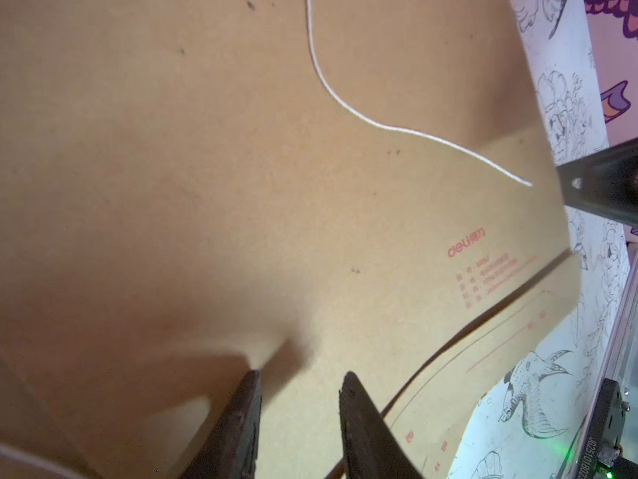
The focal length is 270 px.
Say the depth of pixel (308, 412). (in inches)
Close to 4.2 in.
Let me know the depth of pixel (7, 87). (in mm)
It's about 57 mm away.
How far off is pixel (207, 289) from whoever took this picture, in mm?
The camera is 84 mm from pixel (207, 289).
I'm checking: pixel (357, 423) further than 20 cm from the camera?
no
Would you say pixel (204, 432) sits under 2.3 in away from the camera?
no
